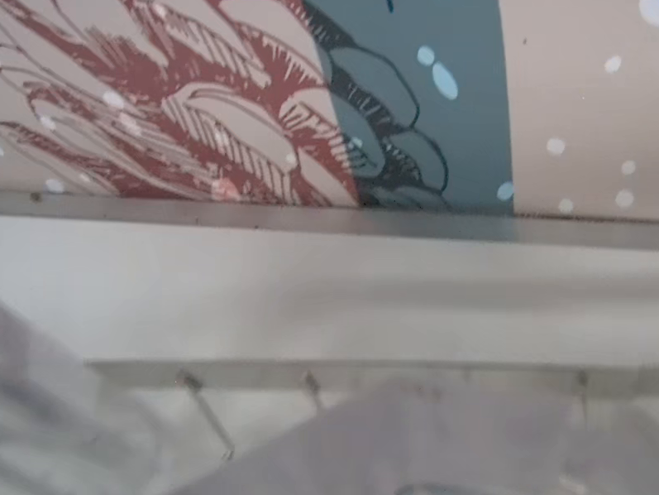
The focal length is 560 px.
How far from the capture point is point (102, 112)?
0.361 metres

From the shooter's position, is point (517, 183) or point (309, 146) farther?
point (309, 146)

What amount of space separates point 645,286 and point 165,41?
0.817 feet

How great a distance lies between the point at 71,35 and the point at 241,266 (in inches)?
5.27

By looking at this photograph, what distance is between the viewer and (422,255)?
0.864ft

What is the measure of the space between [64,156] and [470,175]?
9.78 inches

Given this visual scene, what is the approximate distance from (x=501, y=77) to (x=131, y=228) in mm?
209

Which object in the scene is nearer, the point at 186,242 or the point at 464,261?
the point at 464,261

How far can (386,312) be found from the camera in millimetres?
249

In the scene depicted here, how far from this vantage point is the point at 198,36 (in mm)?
302

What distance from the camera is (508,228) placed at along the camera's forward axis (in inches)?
10.88

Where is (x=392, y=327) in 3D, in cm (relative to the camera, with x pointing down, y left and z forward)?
(3.3, -2.8, 24.2)

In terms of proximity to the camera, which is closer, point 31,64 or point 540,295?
point 540,295

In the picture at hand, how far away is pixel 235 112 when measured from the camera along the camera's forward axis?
324 mm

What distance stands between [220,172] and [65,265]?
90 mm

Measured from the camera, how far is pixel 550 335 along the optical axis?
0.700 ft

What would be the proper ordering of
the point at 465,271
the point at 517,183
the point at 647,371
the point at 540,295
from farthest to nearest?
1. the point at 517,183
2. the point at 465,271
3. the point at 540,295
4. the point at 647,371

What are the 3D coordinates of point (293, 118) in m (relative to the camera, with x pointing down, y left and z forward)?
(-0.059, 0.014, 0.310)

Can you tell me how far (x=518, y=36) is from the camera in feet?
0.773

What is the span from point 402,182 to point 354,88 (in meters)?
0.051

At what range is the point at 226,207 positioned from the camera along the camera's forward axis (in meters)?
0.353

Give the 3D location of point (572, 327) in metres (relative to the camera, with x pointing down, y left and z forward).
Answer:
(0.030, -0.099, 0.212)

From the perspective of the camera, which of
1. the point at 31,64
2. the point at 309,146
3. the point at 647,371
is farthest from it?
the point at 31,64
